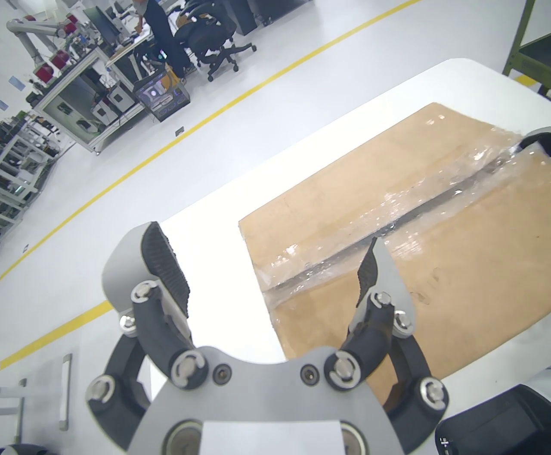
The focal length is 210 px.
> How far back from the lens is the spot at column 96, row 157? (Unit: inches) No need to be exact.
Around 109 inches.
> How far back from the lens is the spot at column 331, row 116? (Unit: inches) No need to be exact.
Around 56 inches.
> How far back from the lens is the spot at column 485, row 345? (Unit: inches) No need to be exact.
Around 6 inches.
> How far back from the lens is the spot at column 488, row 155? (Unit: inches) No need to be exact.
Around 7 inches.
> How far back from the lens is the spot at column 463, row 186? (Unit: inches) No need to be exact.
Around 8 inches.
